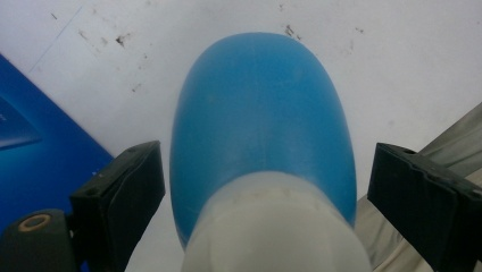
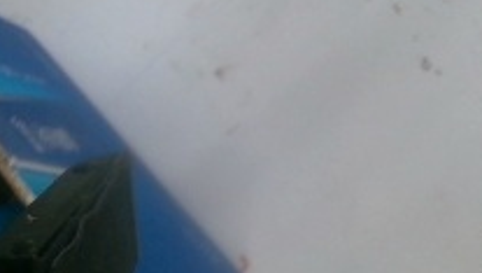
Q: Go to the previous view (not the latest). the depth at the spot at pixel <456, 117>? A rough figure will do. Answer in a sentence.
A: From the lens, the spot at pixel <456, 117> is about 22 centimetres away.
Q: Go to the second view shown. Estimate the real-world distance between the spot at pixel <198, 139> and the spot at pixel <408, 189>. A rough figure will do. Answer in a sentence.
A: A string stretched from the spot at pixel <198, 139> to the spot at pixel <408, 189> would measure 15 centimetres.
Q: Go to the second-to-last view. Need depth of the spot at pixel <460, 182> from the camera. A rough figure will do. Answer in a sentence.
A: The camera sees the spot at pixel <460, 182> at a depth of 7 centimetres.
